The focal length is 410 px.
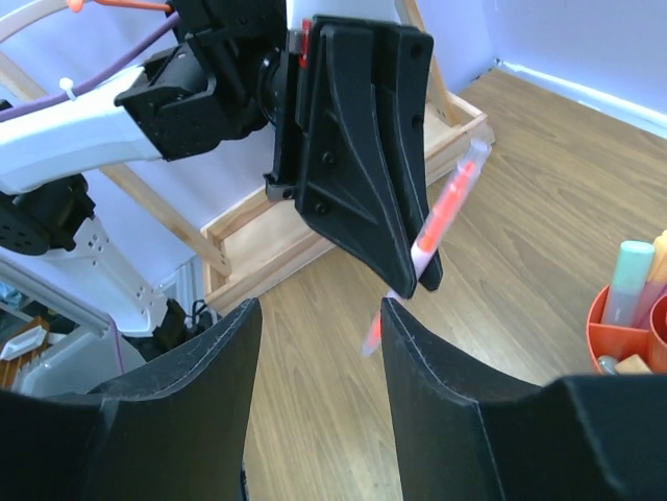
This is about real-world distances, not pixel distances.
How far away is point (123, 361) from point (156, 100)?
1.512ft

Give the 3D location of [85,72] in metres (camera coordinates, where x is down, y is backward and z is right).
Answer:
(-0.290, -0.651, -0.403)

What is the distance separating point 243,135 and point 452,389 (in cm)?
26.1

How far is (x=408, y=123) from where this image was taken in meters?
0.197

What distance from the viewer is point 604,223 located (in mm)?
504

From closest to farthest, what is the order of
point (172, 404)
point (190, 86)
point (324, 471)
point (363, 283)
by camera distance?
1. point (172, 404)
2. point (190, 86)
3. point (324, 471)
4. point (363, 283)

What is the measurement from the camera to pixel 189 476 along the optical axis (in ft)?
0.253

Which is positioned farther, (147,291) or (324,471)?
(147,291)

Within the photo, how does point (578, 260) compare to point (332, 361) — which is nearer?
point (578, 260)

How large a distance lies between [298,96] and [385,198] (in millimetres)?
67

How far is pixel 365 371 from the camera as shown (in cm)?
54.1

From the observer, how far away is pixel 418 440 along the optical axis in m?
0.083

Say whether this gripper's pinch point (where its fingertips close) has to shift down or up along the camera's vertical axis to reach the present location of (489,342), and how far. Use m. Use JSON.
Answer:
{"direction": "down", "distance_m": 0.087}

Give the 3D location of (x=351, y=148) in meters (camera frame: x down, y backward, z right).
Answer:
(-0.047, -0.186, 0.007)

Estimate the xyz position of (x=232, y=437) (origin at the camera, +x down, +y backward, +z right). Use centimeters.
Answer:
(4.9, -10.8, -2.7)

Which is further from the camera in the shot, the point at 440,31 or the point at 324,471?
the point at 440,31

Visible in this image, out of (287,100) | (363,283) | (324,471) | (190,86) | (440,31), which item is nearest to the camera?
(287,100)

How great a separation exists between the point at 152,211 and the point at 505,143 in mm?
601

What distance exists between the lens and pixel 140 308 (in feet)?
1.802

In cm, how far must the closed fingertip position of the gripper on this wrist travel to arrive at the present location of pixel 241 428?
4.9

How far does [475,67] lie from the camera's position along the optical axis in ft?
2.826

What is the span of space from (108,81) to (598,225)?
54.9cm

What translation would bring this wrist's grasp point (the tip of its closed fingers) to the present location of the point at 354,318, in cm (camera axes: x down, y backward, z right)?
(7.7, -45.3, 3.3)

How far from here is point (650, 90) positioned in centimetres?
56.1

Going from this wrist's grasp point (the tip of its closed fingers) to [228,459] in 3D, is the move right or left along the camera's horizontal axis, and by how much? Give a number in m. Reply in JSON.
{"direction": "left", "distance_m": 0.021}

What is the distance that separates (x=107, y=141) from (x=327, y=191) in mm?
203

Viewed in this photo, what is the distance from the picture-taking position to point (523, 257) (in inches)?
20.91
